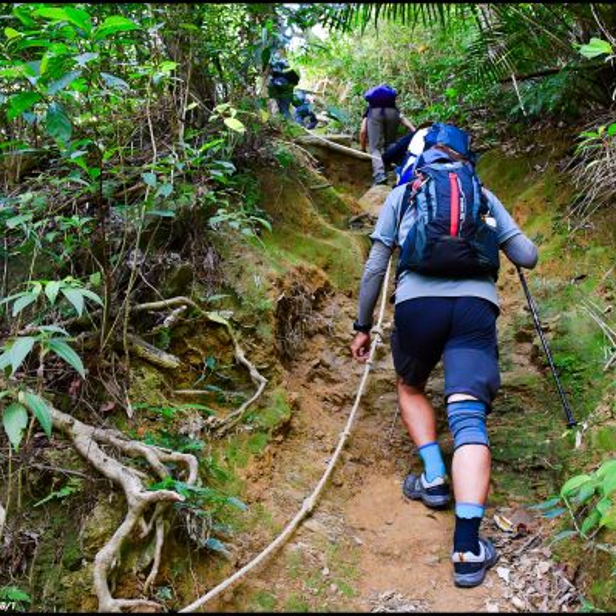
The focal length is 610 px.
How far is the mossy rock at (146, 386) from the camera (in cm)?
301.4
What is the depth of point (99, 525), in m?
2.305
